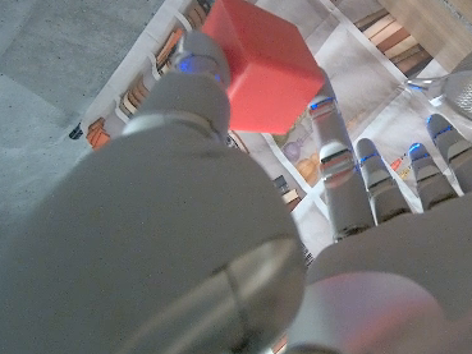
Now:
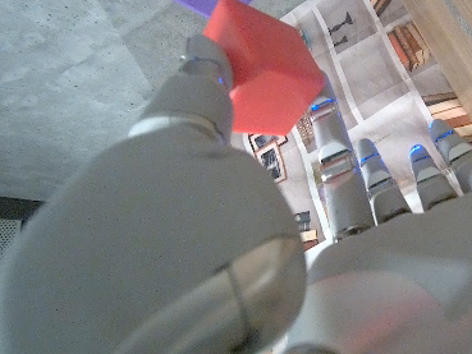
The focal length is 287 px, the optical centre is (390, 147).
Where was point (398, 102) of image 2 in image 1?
[333, 38]
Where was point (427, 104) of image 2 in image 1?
[362, 29]
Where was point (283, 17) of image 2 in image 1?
out of view
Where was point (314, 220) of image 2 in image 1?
[291, 182]
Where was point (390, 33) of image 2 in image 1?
out of view
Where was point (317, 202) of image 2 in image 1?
[287, 163]
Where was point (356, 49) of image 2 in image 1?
out of view
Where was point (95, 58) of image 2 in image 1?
out of view
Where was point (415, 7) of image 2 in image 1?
out of view
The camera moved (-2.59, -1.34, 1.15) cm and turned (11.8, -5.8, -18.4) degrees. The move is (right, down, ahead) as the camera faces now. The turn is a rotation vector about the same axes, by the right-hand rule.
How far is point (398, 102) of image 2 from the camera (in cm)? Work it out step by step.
Same point in image 1: (333, 38)
Lens distortion: small, but non-square pixels can throw off triangulation
Depth by eye ~ 68.2 cm
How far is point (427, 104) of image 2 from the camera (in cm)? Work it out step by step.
Same point in image 1: (362, 29)
Lens distortion: small, but non-square pixels can throw off triangulation
Depth by eye ~ 66.5 cm
